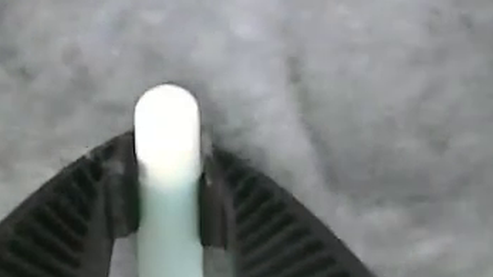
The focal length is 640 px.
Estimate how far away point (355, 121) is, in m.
0.120
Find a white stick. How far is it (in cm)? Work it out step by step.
Pixel: (168, 148)
Edges: (137, 242), (199, 241)
Size in the image = √((199 − 137)² + (242 − 241)²) = 62 px
Real size ≈ 1.1 cm
Depth = focal length × real size ÷ size in the image = 640 × 1.1 ÷ 62 = 11.4 cm
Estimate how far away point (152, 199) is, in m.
0.118
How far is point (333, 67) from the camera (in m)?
0.116
